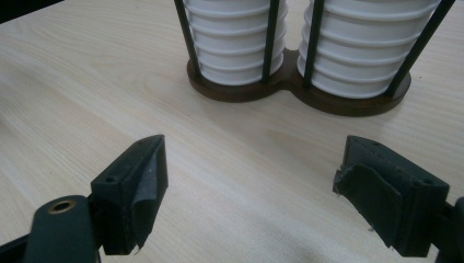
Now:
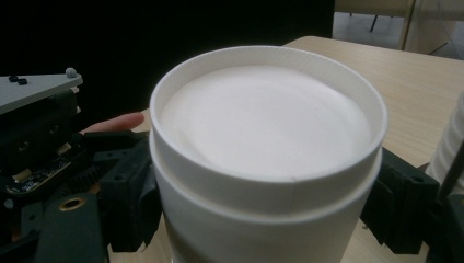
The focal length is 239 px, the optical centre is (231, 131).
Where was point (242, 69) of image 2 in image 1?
out of view
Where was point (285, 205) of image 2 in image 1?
out of view
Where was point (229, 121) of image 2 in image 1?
out of view
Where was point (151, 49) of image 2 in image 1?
out of view
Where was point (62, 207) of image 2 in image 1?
on the gripper
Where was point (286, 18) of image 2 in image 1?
out of view
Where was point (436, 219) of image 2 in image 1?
on the gripper
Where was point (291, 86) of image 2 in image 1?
out of view
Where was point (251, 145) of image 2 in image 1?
out of view
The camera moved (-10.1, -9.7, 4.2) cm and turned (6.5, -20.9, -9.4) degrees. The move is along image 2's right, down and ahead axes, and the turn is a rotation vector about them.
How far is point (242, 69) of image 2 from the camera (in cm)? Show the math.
Same point in image 1: out of view, so can't triangulate
Estimated depth ~ 9.1 cm
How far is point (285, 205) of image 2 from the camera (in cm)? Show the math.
Same point in image 1: out of view, so can't triangulate
Estimated depth ~ 5.1 cm
